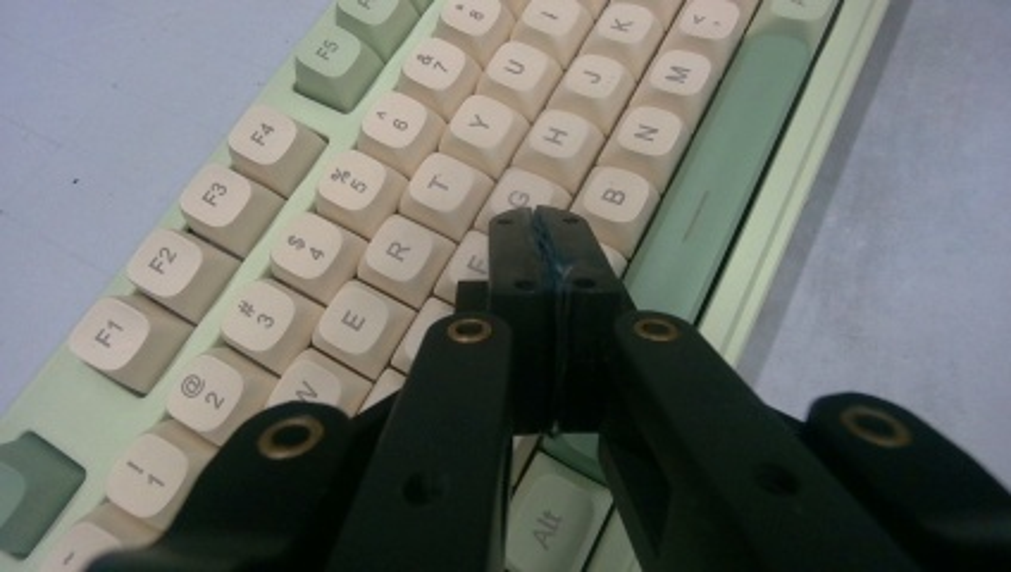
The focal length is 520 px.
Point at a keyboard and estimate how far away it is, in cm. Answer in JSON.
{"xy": [640, 113], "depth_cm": 12.4}
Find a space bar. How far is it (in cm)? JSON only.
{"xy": [685, 244], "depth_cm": 11.2}
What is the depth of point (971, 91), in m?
0.15
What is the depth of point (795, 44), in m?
0.13
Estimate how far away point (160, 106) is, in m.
0.19
